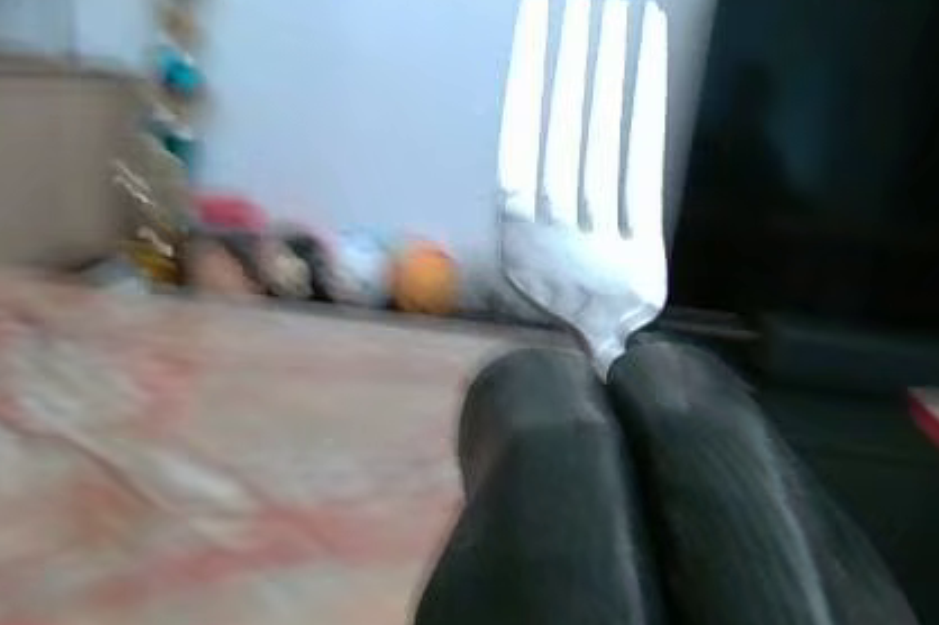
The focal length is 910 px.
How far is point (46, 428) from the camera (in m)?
0.54
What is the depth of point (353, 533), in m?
0.46
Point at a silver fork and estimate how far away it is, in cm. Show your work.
Pixel: (582, 257)
Endpoints: (499, 179), (661, 179)
Size in the image = 661 - 499 = 162 px
Physical size: about 2.2 cm
Distance = focal length * physical size / size in the image = 910 * 2.2 / 162 = 12.4 cm
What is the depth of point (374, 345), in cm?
83.5
